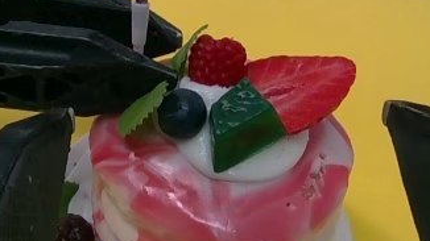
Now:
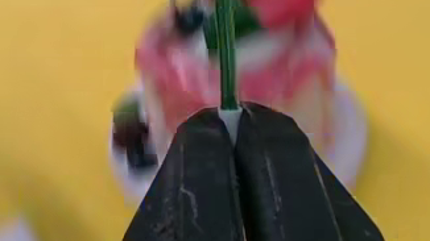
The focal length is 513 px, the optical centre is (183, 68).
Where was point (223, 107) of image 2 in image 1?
on the gripper
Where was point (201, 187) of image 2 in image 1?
on the gripper
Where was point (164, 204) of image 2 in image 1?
on the gripper
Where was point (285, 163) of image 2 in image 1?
on the gripper
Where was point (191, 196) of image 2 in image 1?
on the gripper
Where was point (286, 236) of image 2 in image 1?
on the gripper
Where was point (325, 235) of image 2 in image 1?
on the gripper
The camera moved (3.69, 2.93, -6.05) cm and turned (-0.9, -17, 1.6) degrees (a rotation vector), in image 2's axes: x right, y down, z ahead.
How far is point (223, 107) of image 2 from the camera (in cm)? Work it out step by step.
Match in image 1: it moves with the camera, so can't triangulate
Depth by eye ≈ 9.5 cm
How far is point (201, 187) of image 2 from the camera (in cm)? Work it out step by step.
Match in image 1: it moves with the camera, so can't triangulate
Depth by eye ≈ 6.9 cm
